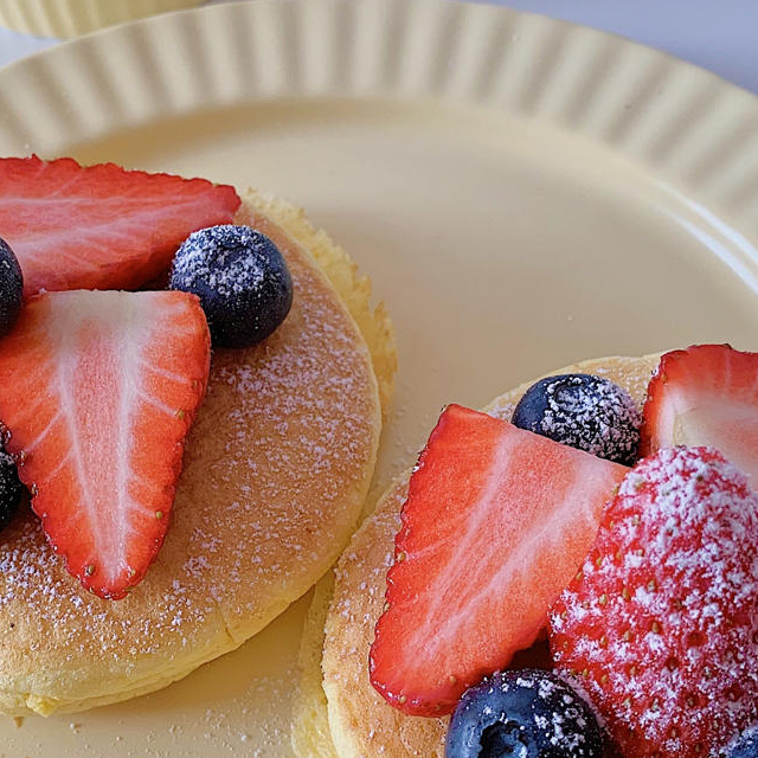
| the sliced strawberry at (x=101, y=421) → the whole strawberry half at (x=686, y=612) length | 7 cm |
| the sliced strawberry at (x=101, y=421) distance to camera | 23 cm |
